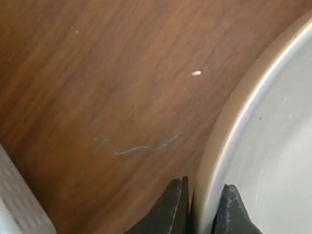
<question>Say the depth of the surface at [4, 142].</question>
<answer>10.9 inches</answer>
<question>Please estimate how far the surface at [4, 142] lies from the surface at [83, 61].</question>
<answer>2.7 inches</answer>
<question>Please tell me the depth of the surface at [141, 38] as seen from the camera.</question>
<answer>10.3 inches</answer>
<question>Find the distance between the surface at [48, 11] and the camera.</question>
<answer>10.8 inches</answer>
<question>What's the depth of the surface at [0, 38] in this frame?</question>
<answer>11.0 inches</answer>
